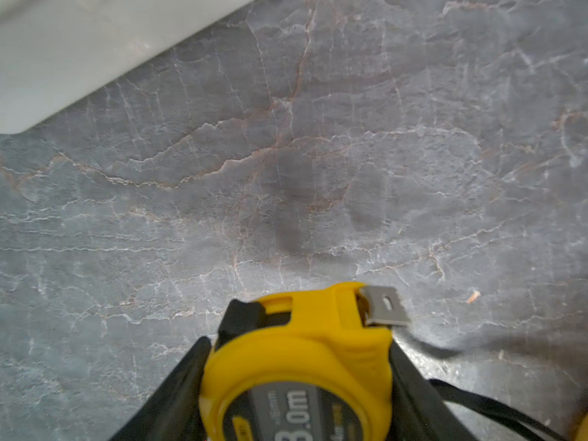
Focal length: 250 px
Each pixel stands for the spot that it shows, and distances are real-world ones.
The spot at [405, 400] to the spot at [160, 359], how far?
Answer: roughly 6.2 inches
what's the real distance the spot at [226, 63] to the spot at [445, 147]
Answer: roughly 4.8 inches
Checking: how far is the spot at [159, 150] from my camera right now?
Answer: roughly 5.4 inches
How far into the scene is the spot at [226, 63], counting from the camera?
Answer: roughly 5.0 inches
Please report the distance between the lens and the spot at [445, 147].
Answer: roughly 5.1 inches
